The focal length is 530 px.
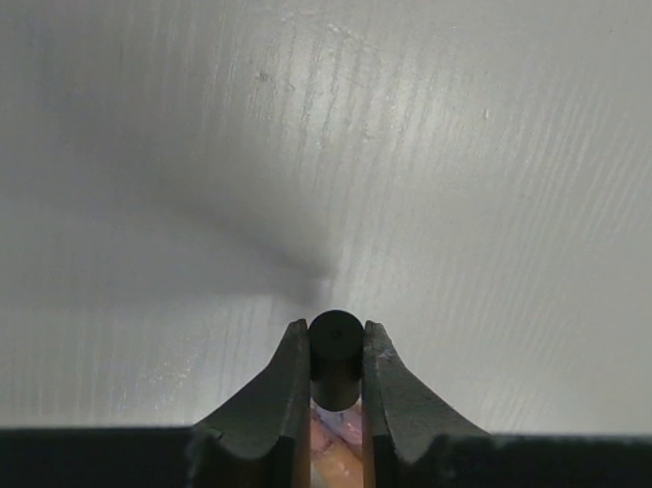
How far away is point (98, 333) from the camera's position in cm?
15.5

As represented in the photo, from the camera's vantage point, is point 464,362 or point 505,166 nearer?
point 505,166

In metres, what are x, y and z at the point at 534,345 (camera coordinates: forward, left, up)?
(0.196, -0.080, -0.039)

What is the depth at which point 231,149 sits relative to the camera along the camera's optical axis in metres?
0.14

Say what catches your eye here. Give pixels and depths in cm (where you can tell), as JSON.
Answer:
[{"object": "black brush cap", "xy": [336, 345], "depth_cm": 13.0}, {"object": "pale lilac nail", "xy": [344, 420]}]

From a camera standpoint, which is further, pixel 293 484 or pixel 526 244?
pixel 526 244

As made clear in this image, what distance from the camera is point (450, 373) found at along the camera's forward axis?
0.19m

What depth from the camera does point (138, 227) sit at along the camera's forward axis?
145mm

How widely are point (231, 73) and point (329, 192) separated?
42 mm

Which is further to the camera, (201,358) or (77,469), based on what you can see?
(201,358)

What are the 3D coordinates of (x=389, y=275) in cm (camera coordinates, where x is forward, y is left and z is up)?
(16.9, -2.1, -1.0)

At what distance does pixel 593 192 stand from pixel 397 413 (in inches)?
5.11

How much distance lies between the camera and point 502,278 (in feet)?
0.59

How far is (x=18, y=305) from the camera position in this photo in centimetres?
14.6

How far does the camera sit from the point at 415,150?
0.15 metres

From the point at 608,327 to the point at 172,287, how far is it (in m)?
0.16

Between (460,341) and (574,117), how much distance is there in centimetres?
8.4

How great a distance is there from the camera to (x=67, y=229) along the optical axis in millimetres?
142
